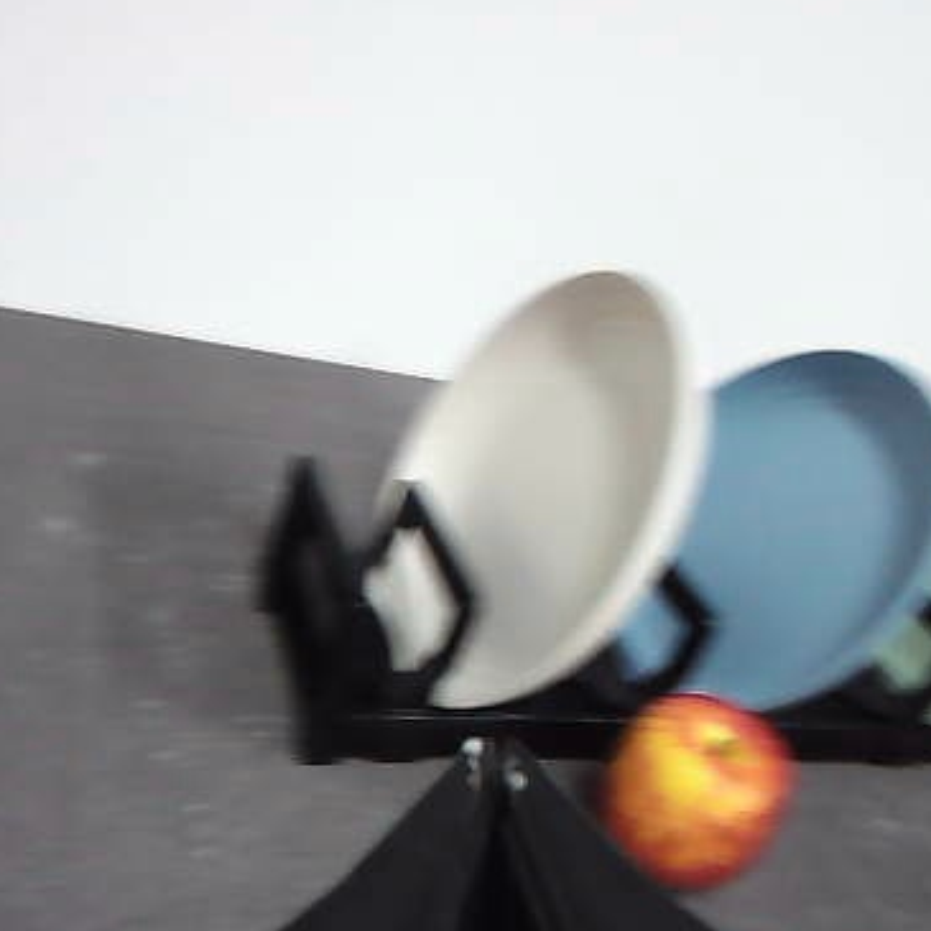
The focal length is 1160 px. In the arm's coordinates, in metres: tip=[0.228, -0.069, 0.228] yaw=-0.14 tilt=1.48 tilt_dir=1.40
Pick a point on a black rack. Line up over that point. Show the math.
Black rack: pixel (363, 710)
Where the gripper would land: below the image
Gap right in the image ≈ 0.004 m
Gap up in the image ≈ 0.291 m
Image right, in the arm's axes = (cos(yaw), sin(yaw)) = (cos(-0.14), sin(-0.14)) = (0.990, -0.140)
Image up, in the arm's axes = (-sin(yaw), cos(yaw)) = (0.140, 0.990)
Move = gap right × image right + gap up × image up = 0.004 × (0.990, -0.140) + 0.291 × (0.140, 0.990) = (0.045, 0.288) m
Goal = tip + move = (0.228, -0.069) + (0.045, 0.288) = (0.273, 0.219) m
Length of the move = √(0.045² + 0.288²) = 0.291 m
Lined up before the move (within 0.02 m)? 0.291 ≥ 0.02, so no
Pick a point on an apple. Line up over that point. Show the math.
Apple: pixel (697, 776)
Where the gripper would land: below the image
Gap right in the image ≈ 0.130 m
Gap up in the image ≈ 0.249 m
Image right, in the arm's axes = (cos(yaw), sin(yaw)) = (cos(-0.14), sin(-0.14)) = (0.990, -0.140)
Image up, in the arm's axes = (-sin(yaw), cos(yaw)) = (0.140, 0.990)
Move = gap right × image right + gap up × image up = 0.130 × (0.990, -0.140) + 0.249 × (0.140, 0.990) = (0.164, 0.228) m
Goal = tip + move = (0.228, -0.069) + (0.164, 0.228) = (0.392, 0.159) m
Length of the move = √(0.164² + 0.228²) = 0.281 m
Lined up before the move (within 0.02 m)? 0.281 ≥ 0.02, so no
